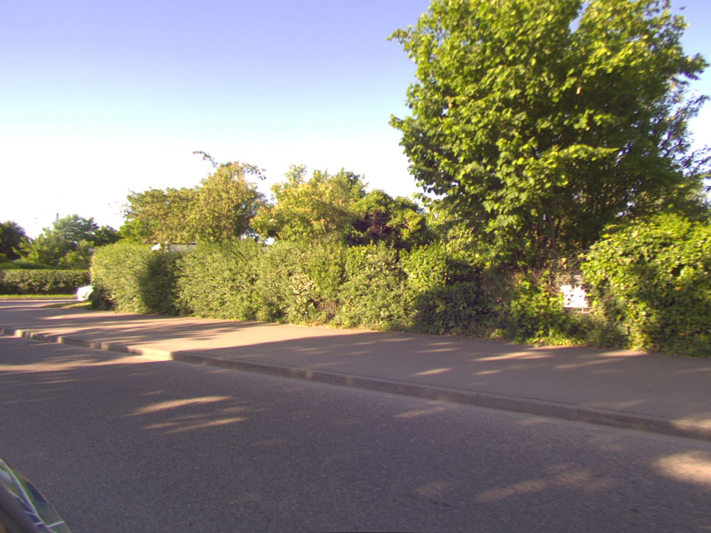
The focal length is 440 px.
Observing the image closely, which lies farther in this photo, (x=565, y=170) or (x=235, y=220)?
(x=235, y=220)

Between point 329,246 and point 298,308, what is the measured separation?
1743 millimetres

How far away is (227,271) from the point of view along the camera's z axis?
1249cm

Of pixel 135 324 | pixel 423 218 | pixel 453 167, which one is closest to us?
pixel 453 167

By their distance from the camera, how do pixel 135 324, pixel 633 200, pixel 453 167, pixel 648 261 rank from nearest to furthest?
pixel 648 261 < pixel 453 167 < pixel 633 200 < pixel 135 324

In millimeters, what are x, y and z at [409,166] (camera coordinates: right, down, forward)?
(1096, -1959, 8899)

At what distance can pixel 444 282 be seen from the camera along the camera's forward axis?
9.03 m

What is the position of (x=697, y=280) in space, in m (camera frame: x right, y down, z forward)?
(5.21, 0.20, 6.58)

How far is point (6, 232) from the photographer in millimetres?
71053

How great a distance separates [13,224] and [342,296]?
268ft

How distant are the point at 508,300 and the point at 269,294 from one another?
6199 mm

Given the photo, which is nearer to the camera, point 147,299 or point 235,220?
point 235,220

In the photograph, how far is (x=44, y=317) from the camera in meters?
13.3

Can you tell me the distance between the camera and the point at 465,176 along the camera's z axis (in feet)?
26.2

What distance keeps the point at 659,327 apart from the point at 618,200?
3445 mm

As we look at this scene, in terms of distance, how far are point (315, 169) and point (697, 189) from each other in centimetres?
833

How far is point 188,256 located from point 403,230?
6570 mm

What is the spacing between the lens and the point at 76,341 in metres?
9.64

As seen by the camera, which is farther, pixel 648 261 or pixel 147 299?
pixel 147 299

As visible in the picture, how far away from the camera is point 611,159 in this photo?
373 inches

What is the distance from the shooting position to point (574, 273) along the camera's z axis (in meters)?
10.0

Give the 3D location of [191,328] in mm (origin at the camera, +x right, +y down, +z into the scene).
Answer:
(-3683, 1361, 10117)

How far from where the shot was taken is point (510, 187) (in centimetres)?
722
